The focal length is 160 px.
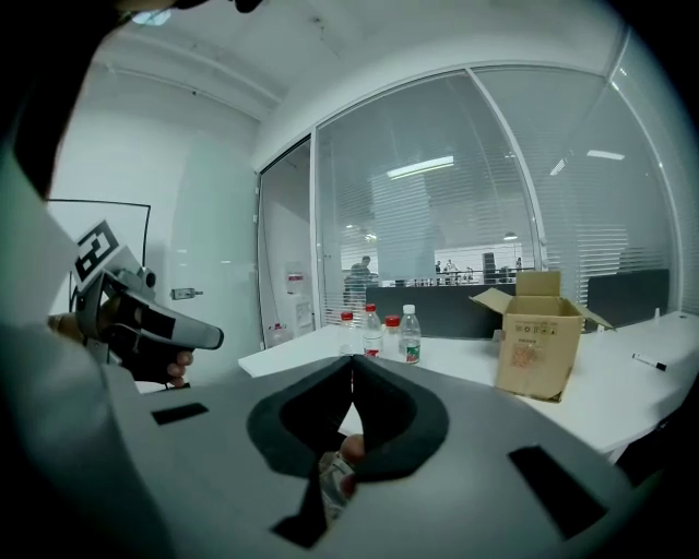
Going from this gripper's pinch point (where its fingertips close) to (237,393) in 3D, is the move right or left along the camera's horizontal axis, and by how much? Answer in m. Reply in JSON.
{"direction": "left", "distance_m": 0.035}

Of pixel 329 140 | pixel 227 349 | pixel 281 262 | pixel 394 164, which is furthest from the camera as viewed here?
pixel 281 262

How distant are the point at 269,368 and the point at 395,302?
2.083 ft

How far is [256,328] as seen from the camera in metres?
1.577

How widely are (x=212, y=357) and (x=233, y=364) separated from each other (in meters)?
0.229

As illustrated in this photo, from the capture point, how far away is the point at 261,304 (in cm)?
167.1

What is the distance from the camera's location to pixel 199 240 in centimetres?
111.4

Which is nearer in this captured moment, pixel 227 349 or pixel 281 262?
pixel 227 349

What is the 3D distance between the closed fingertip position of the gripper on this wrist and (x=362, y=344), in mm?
678

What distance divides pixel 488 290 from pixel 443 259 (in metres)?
0.301

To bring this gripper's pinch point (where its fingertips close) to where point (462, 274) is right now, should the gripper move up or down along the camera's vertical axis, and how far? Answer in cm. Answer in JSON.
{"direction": "up", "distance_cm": 5.6}

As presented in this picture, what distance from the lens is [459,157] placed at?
0.650m

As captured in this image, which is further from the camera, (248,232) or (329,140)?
(248,232)

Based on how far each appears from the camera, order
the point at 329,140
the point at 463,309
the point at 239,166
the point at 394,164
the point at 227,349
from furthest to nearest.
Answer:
the point at 239,166 → the point at 227,349 → the point at 329,140 → the point at 394,164 → the point at 463,309

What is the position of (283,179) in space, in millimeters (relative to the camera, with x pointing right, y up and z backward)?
(-1061, 1489, -2244)

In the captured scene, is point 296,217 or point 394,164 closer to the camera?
point 394,164

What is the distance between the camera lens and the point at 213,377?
1.069 meters

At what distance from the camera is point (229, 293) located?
53.75 inches

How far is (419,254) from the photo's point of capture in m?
0.812

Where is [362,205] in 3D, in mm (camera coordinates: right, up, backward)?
(64, 428, -968)

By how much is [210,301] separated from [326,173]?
1451 millimetres

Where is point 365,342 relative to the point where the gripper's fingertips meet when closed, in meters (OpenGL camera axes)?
(0.050, -0.161, -0.395)

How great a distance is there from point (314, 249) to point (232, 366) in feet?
4.563

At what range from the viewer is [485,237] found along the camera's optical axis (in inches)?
24.90

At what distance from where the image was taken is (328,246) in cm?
111.8

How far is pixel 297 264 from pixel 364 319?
83.01 inches

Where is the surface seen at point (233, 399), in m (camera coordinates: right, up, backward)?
(-0.041, -0.043, -0.042)
